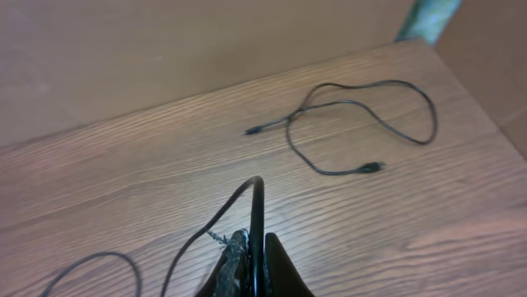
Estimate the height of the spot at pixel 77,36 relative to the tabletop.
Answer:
about 0.181m
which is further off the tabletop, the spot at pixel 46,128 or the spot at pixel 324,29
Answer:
the spot at pixel 324,29
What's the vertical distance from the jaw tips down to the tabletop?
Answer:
about 0.329m
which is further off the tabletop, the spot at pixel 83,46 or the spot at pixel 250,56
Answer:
the spot at pixel 83,46
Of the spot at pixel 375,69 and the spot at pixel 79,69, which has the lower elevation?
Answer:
the spot at pixel 375,69
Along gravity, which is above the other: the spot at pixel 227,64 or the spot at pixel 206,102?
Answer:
the spot at pixel 227,64
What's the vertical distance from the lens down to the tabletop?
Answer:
about 0.429m
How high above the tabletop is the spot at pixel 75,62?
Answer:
about 0.141m
